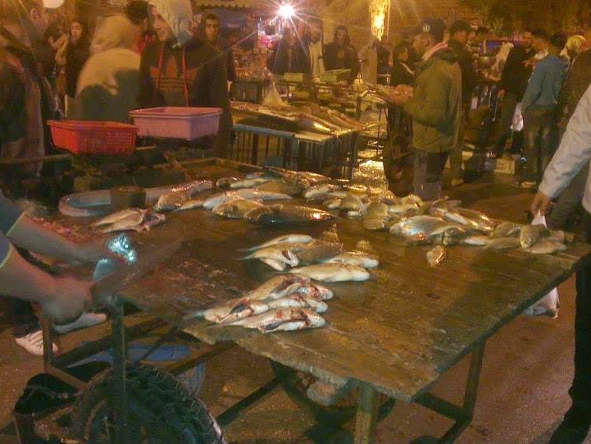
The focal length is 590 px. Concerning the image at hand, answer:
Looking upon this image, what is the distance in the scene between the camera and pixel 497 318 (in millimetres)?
2458

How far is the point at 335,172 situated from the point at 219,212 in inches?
233

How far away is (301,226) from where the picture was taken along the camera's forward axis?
359 centimetres

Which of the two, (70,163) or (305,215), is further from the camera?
(70,163)

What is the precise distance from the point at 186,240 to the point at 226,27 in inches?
677

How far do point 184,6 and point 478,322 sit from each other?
15.4ft

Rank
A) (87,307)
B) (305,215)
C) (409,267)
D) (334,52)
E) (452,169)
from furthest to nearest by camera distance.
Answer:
1. (334,52)
2. (452,169)
3. (305,215)
4. (409,267)
5. (87,307)

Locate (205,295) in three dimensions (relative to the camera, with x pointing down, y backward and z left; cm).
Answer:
(31, -252, 38)

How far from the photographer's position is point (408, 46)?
13.9m

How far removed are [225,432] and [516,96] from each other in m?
10.3

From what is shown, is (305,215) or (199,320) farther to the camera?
(305,215)

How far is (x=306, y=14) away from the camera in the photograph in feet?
61.6

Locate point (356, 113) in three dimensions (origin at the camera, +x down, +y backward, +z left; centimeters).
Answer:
(-195, -1071, -110)

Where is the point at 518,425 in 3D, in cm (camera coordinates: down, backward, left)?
(139, -403, -152)

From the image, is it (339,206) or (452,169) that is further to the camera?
(452,169)

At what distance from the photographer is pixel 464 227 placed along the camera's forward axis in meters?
3.58

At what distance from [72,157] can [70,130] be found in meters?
0.26

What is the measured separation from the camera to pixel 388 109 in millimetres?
9961

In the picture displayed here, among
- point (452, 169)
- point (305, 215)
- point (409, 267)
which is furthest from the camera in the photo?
point (452, 169)

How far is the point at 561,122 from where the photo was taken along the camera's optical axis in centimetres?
905

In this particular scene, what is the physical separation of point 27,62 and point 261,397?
10.7ft

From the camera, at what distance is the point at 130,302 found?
8.08 ft

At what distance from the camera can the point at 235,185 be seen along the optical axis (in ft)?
14.1
